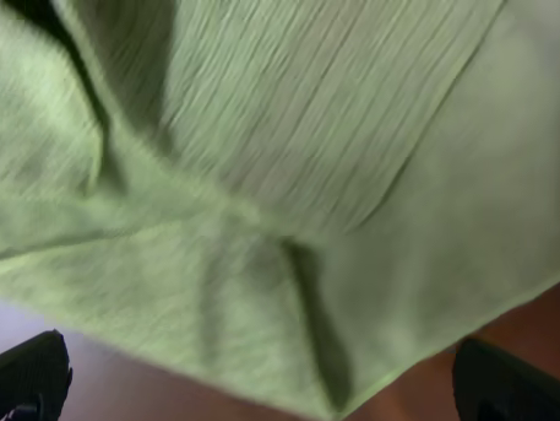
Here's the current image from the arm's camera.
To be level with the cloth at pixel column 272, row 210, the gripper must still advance 9.0 cm.
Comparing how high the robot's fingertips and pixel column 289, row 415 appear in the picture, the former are higher.
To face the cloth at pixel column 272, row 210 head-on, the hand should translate 0.7 cm right and 0.2 cm up.
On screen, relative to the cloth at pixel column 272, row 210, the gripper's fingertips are lower.
